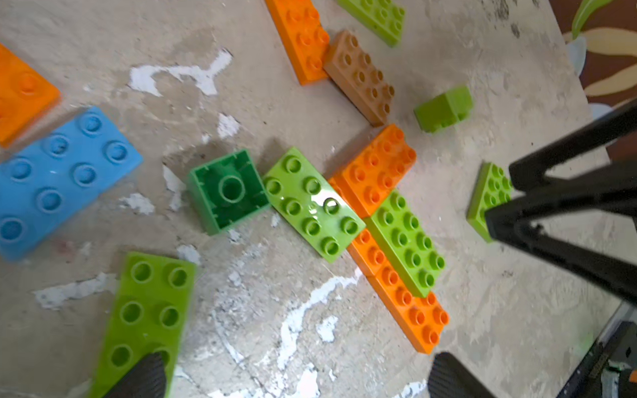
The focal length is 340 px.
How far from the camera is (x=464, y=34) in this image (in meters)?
0.353

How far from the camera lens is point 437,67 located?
316 millimetres

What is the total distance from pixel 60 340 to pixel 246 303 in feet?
0.269

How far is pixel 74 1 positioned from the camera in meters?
0.160

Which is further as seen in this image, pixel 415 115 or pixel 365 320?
pixel 415 115

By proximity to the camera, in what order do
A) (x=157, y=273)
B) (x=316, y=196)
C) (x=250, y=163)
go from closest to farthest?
(x=157, y=273) → (x=250, y=163) → (x=316, y=196)

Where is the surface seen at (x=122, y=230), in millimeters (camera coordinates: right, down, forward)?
(-94, 14, 156)

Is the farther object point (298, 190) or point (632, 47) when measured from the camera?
point (632, 47)

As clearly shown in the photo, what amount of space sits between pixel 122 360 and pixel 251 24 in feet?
0.626

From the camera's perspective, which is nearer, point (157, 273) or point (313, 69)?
point (157, 273)

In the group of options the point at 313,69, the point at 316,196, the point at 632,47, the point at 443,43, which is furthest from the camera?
the point at 632,47

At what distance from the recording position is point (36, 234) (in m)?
0.130

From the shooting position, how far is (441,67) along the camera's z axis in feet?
1.050

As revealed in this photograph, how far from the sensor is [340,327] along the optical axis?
0.693ft

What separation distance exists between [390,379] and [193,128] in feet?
0.627

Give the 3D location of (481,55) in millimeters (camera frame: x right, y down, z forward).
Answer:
(174, -145, 364)

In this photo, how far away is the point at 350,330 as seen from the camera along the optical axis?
21.5cm

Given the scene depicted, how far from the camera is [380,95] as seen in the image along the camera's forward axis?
249 mm

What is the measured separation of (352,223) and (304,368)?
8.2 cm

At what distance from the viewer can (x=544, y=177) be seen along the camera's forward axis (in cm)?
17.7

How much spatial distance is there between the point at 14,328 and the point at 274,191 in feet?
0.407

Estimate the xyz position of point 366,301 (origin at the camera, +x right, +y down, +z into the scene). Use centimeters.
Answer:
(3.1, 6.3, 22.6)
